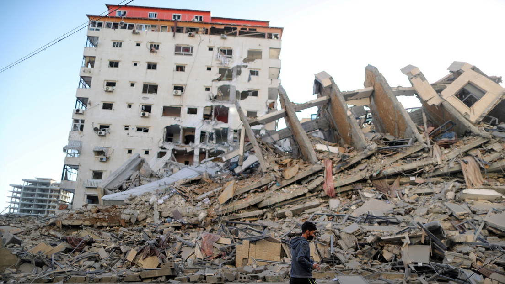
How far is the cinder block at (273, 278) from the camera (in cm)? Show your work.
Opposite edges: (264, 278), (283, 278)
True size ≈ 29.9 cm
Apparent size = 283 − 264 = 19 px
Focal length ≈ 350 px
Distance = focal length × true size ÷ apparent size = 350 × 29.9 ÷ 19 = 550.8 cm
